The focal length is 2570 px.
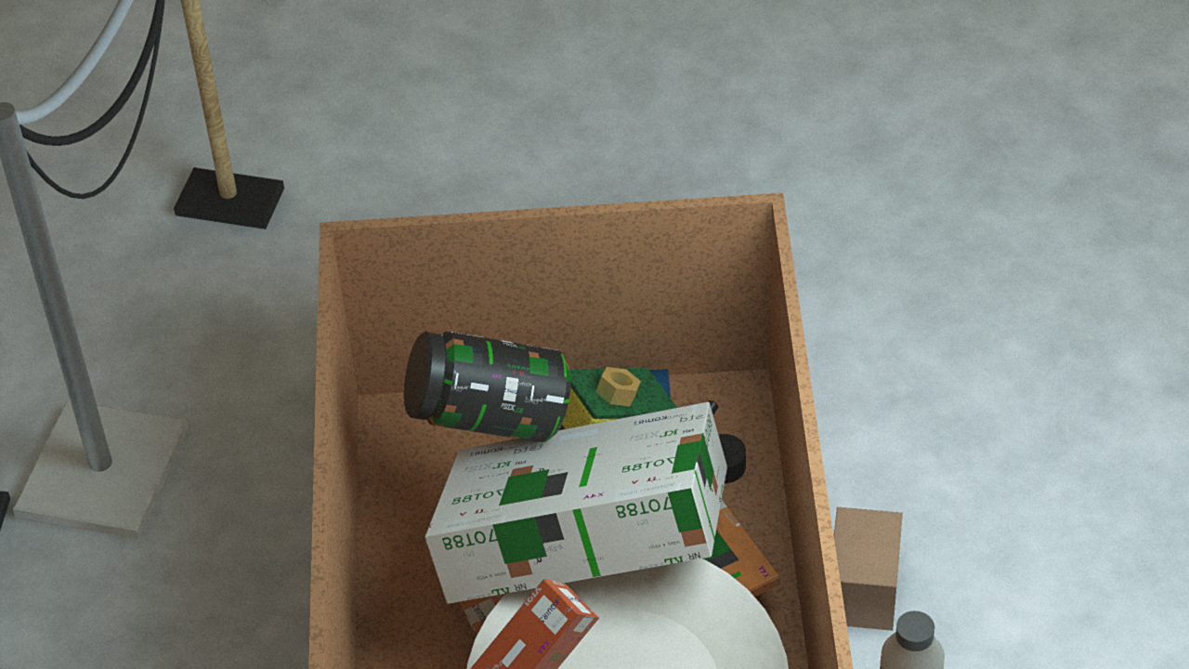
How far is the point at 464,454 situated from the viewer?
7.127 feet

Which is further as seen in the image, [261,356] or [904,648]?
[261,356]

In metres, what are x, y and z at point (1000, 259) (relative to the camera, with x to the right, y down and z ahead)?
(0.388, -0.071, 2.458)

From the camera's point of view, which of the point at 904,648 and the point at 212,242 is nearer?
the point at 904,648

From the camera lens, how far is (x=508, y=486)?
6.859 ft

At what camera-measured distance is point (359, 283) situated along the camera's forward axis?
225.9 cm

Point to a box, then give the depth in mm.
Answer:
(580, 504), 2024 mm

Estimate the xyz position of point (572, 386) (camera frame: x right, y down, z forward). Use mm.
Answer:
(-19, 44, 2219)

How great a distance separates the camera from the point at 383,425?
7.689ft

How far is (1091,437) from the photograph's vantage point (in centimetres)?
230.8

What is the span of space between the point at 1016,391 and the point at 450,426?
0.556 meters

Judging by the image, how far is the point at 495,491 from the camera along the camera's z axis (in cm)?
208.7

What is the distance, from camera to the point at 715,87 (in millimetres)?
2634

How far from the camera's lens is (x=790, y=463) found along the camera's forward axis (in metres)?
2.201

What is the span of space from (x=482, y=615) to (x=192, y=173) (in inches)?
24.89

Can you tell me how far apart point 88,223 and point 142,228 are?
0.180ft

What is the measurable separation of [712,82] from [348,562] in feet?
2.404

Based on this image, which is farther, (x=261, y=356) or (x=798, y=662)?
(x=261, y=356)
